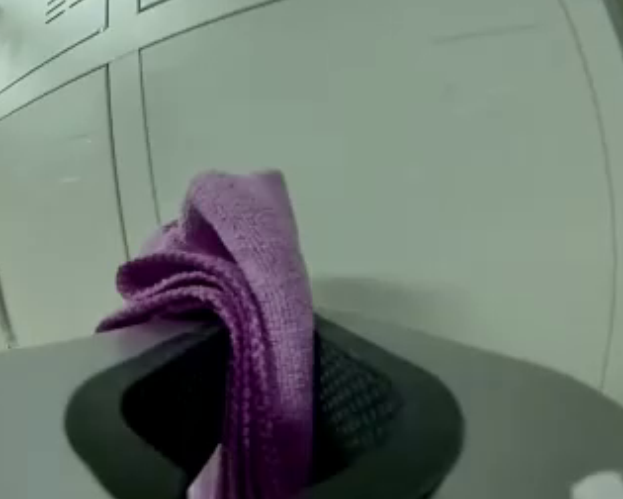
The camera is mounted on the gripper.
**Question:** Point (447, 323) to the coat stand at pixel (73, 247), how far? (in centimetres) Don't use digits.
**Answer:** no coat stand in this image

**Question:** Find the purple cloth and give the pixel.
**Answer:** (242, 313)

